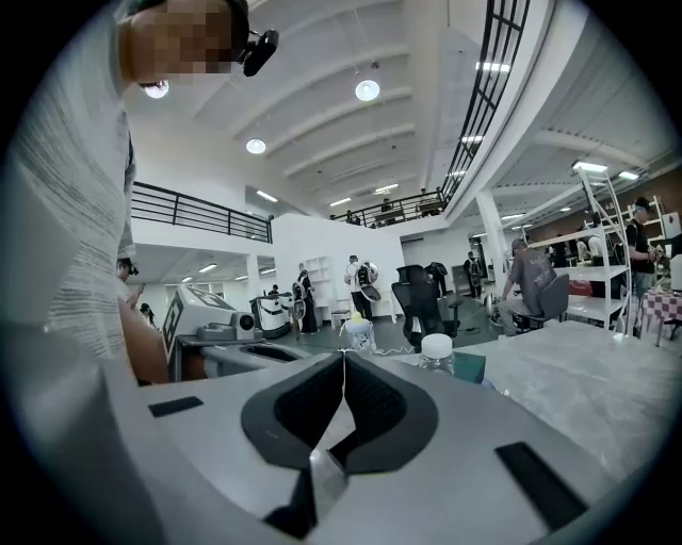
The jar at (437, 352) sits 272 mm from the camera.
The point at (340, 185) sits 7239 mm from the camera.
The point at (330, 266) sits 4368 mm from the camera.
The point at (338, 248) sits 4332 mm from the camera.
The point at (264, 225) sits 5329 mm from the camera.
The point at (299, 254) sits 4717 mm from the camera.
